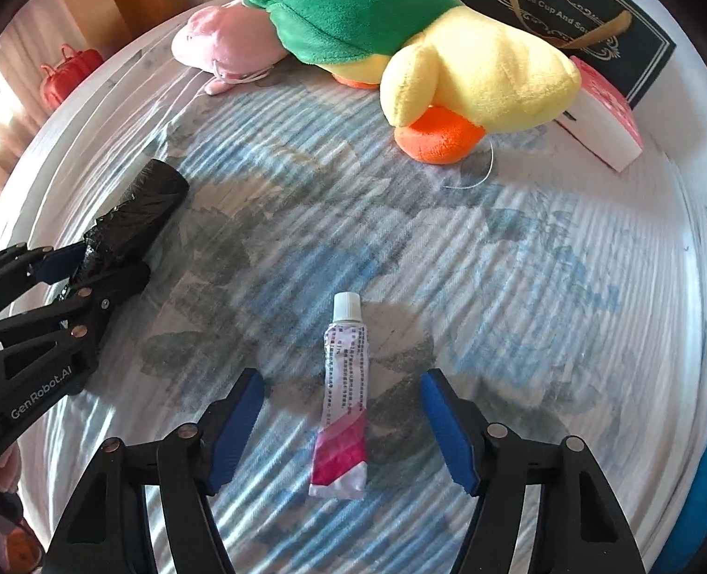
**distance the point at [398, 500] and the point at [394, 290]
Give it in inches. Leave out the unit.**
3.9

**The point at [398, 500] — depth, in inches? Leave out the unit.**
4.1

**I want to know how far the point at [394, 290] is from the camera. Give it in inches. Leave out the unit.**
5.1

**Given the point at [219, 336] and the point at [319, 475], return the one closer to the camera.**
point at [319, 475]

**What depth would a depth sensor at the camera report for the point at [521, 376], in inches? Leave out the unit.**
4.7

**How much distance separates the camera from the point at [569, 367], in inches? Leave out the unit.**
4.7

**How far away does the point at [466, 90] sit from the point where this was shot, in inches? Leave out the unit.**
4.0

